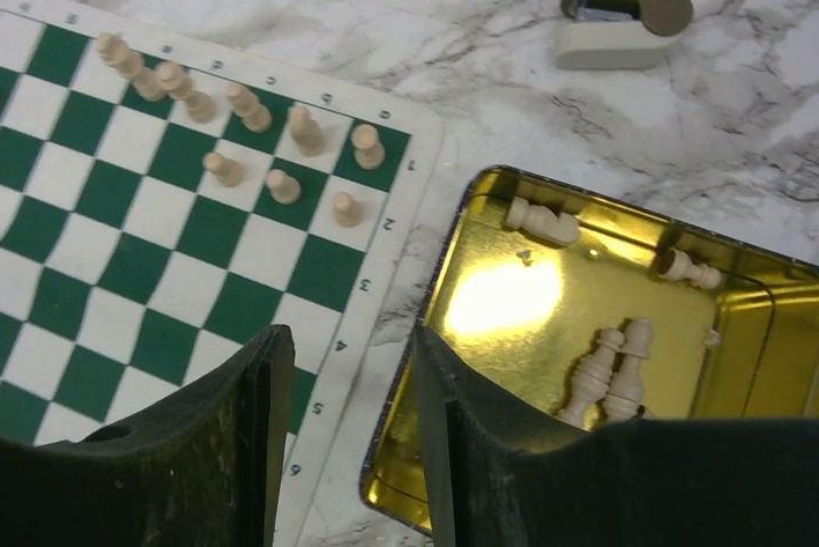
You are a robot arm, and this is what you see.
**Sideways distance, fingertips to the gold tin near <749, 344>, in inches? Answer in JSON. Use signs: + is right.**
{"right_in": 7.9}

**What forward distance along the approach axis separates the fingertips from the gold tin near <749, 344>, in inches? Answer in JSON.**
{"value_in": 2.2}

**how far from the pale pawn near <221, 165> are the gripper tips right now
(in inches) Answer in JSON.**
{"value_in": 6.7}

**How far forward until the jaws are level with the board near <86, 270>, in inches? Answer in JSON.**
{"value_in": 4.6}

